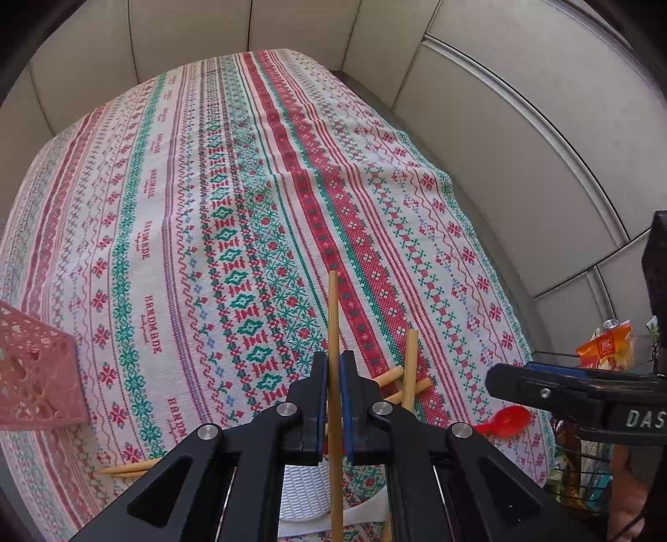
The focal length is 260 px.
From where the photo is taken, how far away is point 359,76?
742 mm

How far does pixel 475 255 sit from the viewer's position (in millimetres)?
217

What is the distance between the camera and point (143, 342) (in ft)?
0.44

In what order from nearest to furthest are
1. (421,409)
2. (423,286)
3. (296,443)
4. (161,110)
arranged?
(296,443)
(421,409)
(423,286)
(161,110)

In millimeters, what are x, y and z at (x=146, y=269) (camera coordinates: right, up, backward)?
(-139, 17, -152)

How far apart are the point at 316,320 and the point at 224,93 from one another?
0.33 m

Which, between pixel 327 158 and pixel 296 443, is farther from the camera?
pixel 327 158

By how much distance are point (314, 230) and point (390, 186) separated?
9.0 centimetres

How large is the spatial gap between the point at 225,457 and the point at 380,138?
1.042 feet

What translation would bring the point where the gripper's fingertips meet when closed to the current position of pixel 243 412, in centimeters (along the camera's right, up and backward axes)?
(-5.6, -3.8, -0.7)

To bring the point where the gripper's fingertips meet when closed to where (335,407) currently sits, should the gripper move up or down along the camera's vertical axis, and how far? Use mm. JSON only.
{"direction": "down", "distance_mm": 20}

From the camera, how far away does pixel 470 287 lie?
0.20 meters

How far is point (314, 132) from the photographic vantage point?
0.788ft

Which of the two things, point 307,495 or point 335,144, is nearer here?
point 307,495

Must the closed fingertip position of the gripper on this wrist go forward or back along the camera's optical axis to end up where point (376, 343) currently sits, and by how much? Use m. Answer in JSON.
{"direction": "forward", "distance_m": 0.040}

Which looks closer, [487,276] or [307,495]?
[307,495]

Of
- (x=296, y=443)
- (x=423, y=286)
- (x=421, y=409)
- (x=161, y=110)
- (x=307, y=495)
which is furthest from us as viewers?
(x=161, y=110)

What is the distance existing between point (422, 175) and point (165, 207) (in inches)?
9.59

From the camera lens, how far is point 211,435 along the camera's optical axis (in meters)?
0.06

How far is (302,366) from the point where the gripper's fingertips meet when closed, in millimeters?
34

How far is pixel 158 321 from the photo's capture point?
0.14 meters

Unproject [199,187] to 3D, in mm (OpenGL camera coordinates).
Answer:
(-120, 93, -191)

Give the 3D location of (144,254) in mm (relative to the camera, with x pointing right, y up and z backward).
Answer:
(-145, 29, -155)

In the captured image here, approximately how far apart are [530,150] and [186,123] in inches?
25.20

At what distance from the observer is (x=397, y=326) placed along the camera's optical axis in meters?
0.18

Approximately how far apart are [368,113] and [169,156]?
0.25 metres

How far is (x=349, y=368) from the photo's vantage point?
102 millimetres
